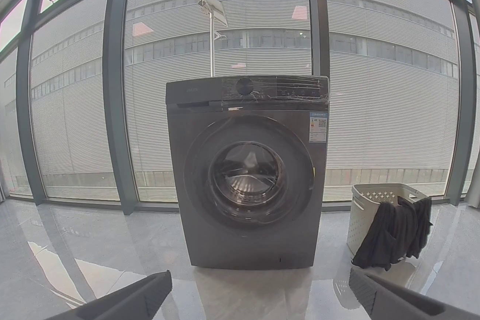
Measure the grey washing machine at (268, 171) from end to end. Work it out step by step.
Real span ≈ 55.2 cm
Edges: (174, 174), (324, 170)
Apparent span = √((324 - 174)² + (174 - 170)²) = 150 px
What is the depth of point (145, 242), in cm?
100.2
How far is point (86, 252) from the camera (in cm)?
84.2
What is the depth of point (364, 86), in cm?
109.6
